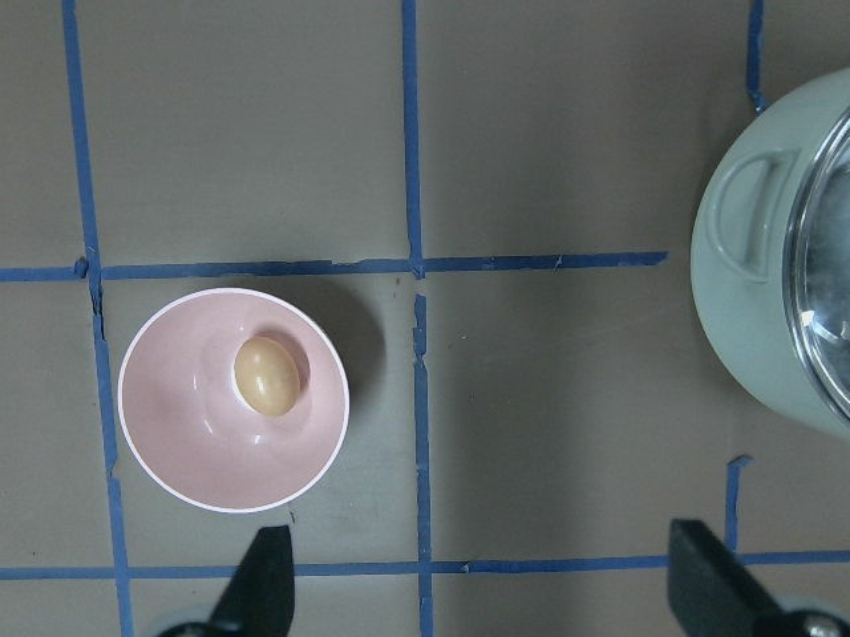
(1) Which image direction, left or right, takes a centred tool toward the pink bowl at <229, 458>?
A: right B: left
Solution: B
(2) If the image were mistakenly rotated 180 degrees, which side of centre would the pink bowl at <229, 458> land on, left or right?
A: right B: left
Solution: A
